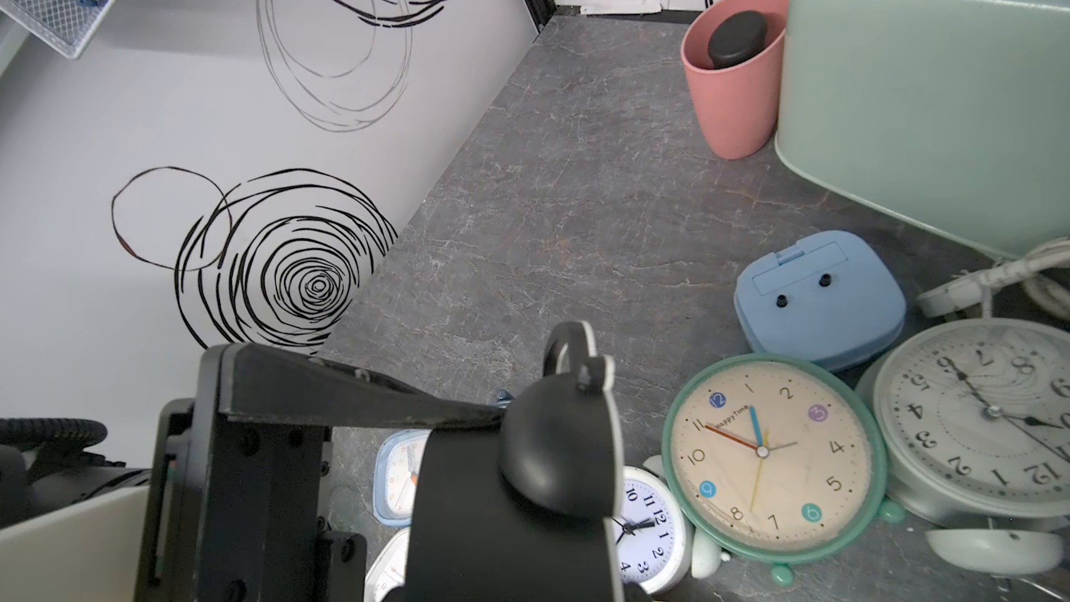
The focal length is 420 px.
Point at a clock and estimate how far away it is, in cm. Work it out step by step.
Location: (1000, 400)
Endpoints: (993, 318), (993, 516)
Size in the image = 516 - 318 = 198 px
True size ≈ 10.2 cm
Distance = focal length × true size / size in the image = 420 × 10.2 / 198 = 21.6 cm
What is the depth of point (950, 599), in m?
0.247
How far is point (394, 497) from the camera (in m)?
0.436
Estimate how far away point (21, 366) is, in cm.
49.2
